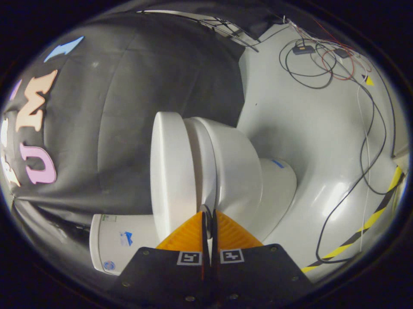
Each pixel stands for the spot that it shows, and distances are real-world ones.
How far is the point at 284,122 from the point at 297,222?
0.399 meters

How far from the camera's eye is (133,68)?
41.9 centimetres

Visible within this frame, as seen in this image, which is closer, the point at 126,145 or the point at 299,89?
the point at 299,89

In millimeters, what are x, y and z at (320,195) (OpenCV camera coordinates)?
(312, 123, 277)

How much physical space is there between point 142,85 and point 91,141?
37.0 centimetres

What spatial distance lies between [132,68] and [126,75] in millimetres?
46

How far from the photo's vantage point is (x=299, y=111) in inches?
15.46

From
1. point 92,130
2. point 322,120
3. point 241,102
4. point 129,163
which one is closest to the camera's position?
point 322,120

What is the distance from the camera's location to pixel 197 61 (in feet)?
1.704

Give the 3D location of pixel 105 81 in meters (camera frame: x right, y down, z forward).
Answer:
(-0.424, -0.356, 0.397)

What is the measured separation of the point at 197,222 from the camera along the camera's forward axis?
0.111m

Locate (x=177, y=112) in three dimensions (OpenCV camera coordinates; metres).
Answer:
(-0.130, -0.220, 0.601)

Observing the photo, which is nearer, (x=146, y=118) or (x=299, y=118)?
(x=299, y=118)

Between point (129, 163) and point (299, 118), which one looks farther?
point (129, 163)

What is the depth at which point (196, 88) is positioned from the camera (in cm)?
58.0

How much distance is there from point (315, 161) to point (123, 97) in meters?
0.741

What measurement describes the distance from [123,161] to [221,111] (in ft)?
1.856

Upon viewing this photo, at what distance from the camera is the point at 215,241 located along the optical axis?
8.2cm

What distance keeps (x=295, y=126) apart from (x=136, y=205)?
0.958 metres

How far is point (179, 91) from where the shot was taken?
55.6cm

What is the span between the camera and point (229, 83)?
25.16 inches

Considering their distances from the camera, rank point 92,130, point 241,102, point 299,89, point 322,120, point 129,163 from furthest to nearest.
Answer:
point 241,102 → point 129,163 → point 92,130 → point 299,89 → point 322,120

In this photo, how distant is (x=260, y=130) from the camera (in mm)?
559
